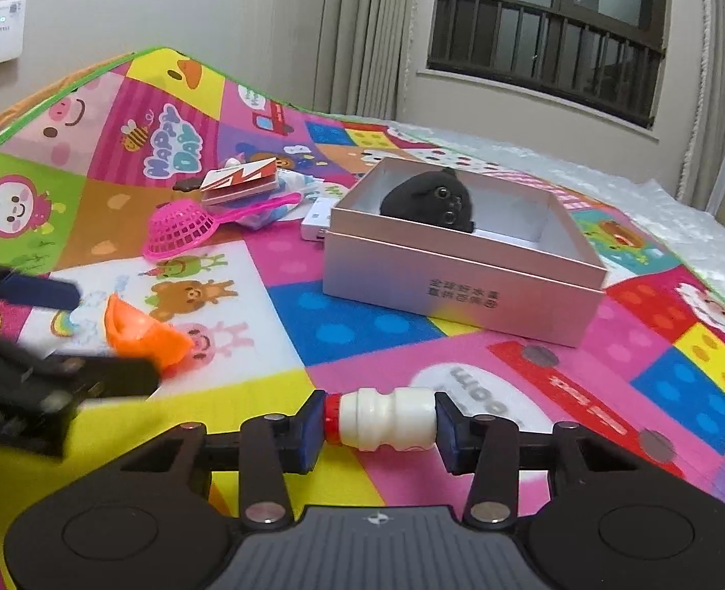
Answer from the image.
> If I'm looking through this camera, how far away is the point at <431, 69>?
1875mm.
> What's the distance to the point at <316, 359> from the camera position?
220mm.
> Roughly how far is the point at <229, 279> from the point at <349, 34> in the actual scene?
2112mm.
